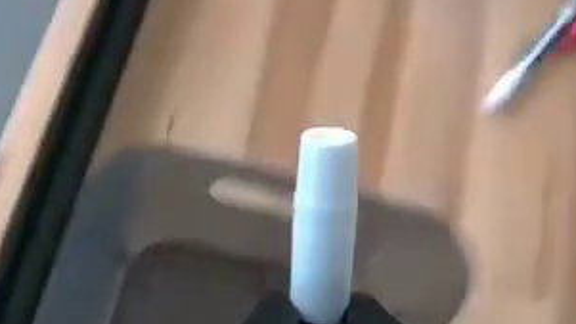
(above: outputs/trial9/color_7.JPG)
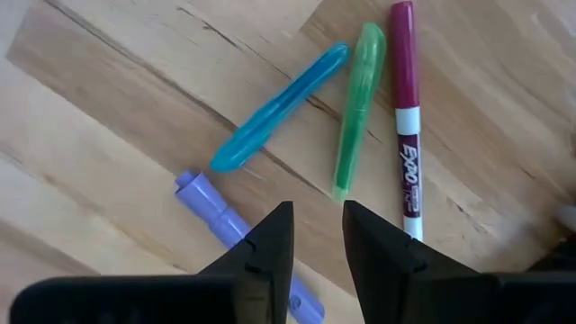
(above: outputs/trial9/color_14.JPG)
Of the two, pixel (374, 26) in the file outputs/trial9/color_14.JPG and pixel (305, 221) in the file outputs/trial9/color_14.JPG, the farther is pixel (305, 221) in the file outputs/trial9/color_14.JPG.
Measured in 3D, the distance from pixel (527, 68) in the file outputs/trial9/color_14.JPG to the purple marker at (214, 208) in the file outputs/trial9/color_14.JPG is 17.8cm.
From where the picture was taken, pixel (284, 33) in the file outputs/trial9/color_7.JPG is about 33.2cm away.
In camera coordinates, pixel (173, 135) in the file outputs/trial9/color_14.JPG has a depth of 15.5cm.
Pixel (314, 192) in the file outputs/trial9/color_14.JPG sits 16.9cm from the camera.
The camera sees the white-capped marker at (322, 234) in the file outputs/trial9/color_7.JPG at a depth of 9.0cm.
